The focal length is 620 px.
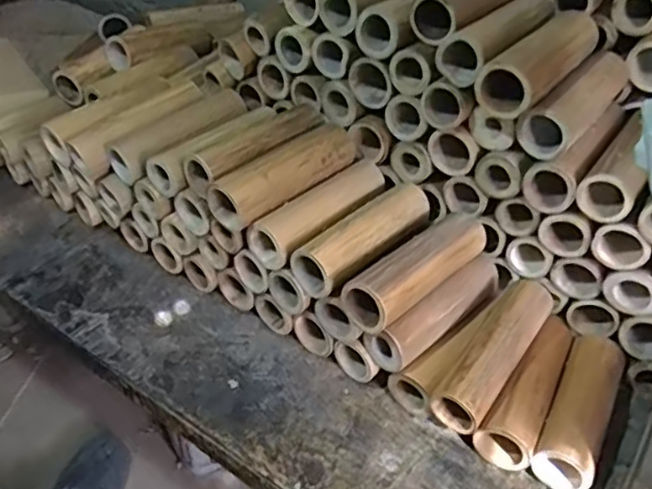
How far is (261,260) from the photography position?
0.687 m

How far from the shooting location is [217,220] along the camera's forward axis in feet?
2.265

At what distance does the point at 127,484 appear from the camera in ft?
3.654

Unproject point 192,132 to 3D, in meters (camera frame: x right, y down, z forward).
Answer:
(-0.164, -0.138, 0.766)

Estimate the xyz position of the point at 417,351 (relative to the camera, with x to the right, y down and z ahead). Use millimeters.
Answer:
(91, 107, 617)

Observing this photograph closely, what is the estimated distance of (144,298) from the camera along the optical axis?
2.528ft

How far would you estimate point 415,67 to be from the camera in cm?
65.2

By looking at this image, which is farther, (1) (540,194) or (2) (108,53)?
(2) (108,53)

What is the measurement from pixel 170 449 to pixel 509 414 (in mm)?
803

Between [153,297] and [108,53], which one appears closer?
[153,297]

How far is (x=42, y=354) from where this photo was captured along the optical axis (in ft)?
4.560

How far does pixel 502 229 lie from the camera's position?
68.3cm

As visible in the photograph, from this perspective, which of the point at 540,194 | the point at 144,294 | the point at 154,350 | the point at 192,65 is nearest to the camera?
the point at 540,194

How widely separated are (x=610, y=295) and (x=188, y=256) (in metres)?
0.481

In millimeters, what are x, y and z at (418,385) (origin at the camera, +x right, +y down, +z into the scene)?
(92, 140, 614)

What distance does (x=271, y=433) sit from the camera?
617 mm

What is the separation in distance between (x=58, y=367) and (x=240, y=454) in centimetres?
88.6

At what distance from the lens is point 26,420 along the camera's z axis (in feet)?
4.022

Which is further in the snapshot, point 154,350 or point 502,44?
point 154,350

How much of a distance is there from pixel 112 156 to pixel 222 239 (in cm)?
18.5

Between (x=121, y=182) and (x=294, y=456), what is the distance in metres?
0.398

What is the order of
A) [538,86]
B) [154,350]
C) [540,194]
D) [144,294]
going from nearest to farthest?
[538,86] < [540,194] < [154,350] < [144,294]

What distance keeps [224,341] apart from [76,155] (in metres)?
0.302
